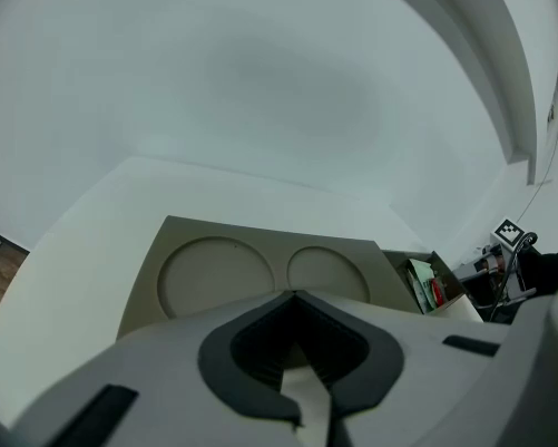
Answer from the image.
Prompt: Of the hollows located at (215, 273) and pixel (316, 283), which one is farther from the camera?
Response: Pixel (316, 283)

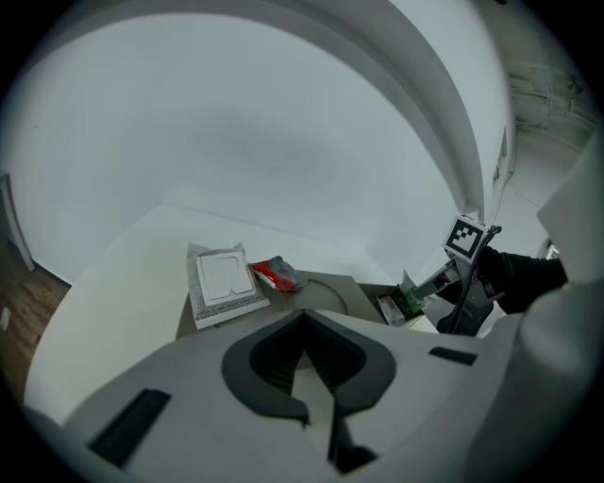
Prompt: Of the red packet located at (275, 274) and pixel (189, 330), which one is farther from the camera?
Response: The red packet located at (275, 274)

